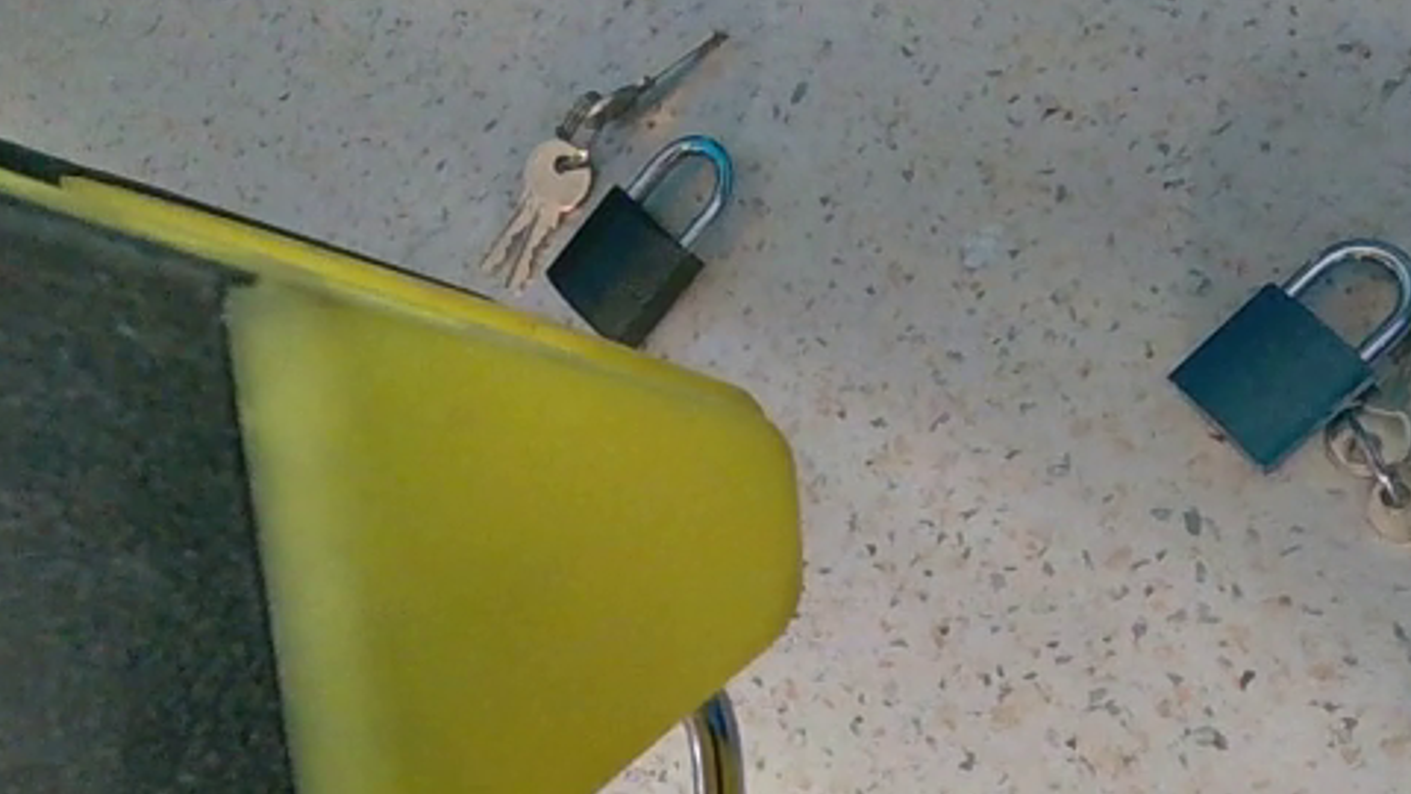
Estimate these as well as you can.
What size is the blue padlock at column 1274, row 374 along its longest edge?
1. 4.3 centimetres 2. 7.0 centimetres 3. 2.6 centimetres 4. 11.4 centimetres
1

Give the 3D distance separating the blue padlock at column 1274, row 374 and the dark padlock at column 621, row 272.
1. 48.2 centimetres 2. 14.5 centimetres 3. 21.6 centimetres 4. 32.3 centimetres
2

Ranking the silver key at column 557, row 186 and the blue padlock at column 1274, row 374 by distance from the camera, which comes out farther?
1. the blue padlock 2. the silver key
2

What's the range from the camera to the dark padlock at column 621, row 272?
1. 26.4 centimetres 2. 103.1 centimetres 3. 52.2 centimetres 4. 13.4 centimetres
1

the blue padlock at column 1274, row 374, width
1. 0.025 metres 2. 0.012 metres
1

